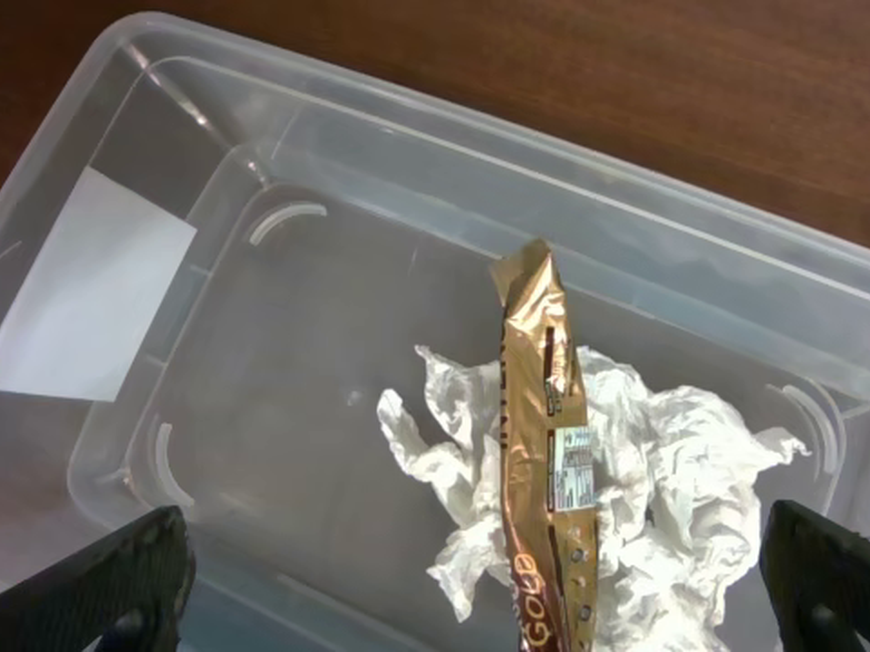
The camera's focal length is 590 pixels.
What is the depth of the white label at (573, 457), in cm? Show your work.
Physical size ≈ 2.9 cm
Edge pixels: (573, 428), (573, 509)
Apparent size = 509 - 428 = 81 px
Depth = focal length * physical size / apparent size = 590 * 2.9 / 81 = 21.1 cm
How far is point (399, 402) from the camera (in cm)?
25.2
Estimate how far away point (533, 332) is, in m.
0.212
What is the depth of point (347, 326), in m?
0.269
